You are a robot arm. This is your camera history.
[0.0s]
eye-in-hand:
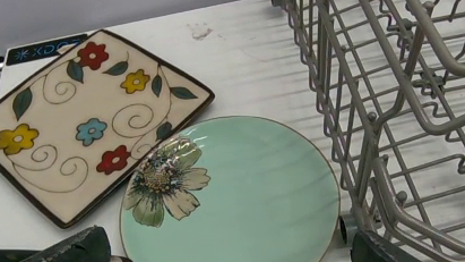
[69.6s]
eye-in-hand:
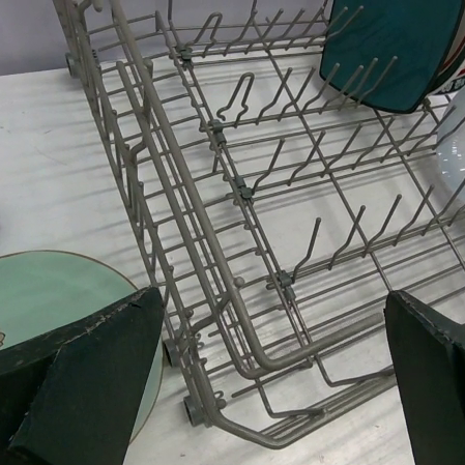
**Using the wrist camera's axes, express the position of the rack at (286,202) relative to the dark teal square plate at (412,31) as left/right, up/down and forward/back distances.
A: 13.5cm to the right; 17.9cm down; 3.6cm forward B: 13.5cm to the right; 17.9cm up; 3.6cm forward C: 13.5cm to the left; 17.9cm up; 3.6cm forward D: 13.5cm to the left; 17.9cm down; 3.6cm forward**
D

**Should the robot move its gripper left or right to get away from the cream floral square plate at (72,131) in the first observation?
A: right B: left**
A

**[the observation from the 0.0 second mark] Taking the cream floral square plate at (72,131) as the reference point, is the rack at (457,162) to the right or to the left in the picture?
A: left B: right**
B

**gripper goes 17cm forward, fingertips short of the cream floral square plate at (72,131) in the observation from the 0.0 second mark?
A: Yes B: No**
A

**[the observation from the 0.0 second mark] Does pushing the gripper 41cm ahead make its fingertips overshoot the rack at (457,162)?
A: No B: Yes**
B

